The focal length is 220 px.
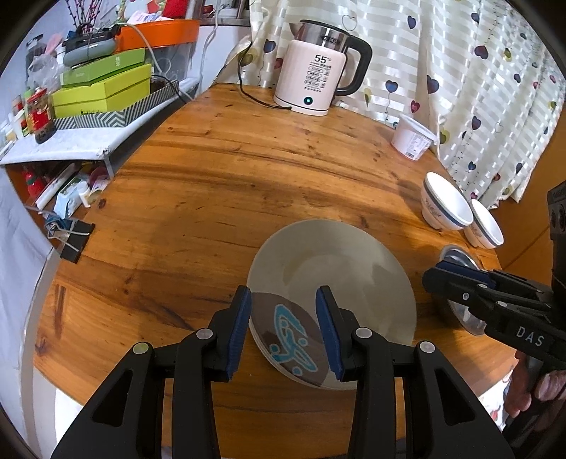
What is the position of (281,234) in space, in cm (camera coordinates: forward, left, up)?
(18.3, 0.0, 0.2)

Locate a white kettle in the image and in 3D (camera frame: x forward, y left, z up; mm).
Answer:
(315, 85), at (399, -77, 341)

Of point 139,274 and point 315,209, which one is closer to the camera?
point 139,274

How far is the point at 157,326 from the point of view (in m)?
0.143

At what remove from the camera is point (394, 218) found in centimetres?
29.0

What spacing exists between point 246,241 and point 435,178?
0.329 metres

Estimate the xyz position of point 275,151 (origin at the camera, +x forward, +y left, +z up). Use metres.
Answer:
(0.317, 0.009, 0.130)

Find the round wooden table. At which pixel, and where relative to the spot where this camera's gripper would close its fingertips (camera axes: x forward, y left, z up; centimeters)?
(219, 184), offset (11.9, 7.4, 9.8)

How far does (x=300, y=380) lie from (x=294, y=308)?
5.4cm

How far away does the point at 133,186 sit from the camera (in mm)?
219

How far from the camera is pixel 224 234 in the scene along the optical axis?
20.9cm

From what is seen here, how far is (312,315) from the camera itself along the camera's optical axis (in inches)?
6.11

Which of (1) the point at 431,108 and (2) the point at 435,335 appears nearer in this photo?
(2) the point at 435,335

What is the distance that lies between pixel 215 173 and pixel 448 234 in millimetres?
397

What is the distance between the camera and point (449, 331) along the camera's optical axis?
0.631 ft

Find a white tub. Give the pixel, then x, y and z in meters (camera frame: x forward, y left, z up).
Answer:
[412, 141], at (0.422, -0.319, 0.231)

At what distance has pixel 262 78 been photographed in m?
0.534

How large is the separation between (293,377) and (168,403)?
0.320 ft

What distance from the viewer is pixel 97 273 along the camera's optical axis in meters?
0.150

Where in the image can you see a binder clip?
(71,237)

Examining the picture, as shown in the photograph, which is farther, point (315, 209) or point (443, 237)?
point (443, 237)
